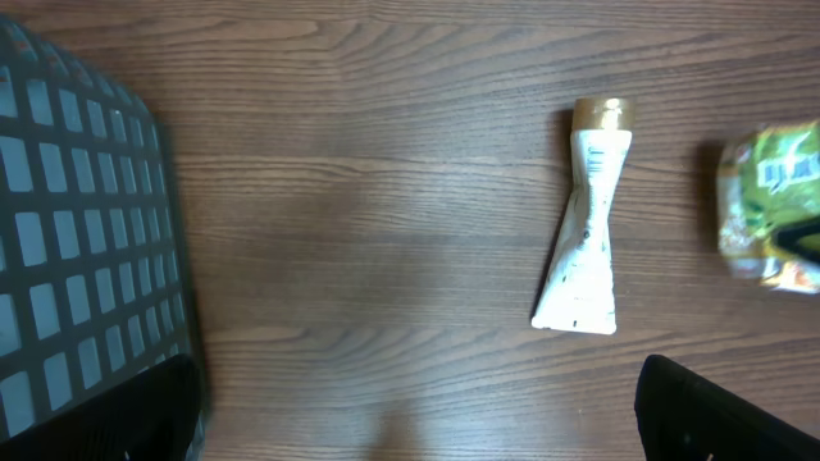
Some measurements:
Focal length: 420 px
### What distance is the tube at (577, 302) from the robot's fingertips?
12.5 inches

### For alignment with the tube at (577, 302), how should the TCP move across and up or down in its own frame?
right 5.9 inches; down 5.9 inches

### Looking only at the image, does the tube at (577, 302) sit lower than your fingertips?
no

